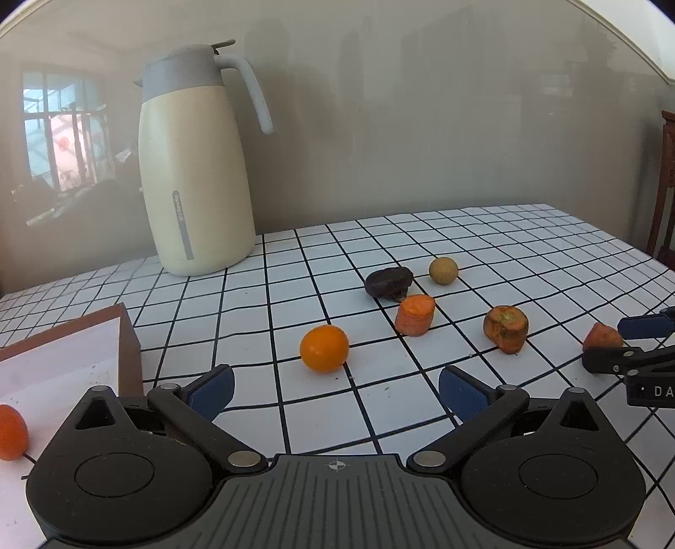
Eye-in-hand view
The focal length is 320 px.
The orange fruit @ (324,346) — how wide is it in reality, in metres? roughly 0.032 meters
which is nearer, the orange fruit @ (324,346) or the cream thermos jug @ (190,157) the orange fruit
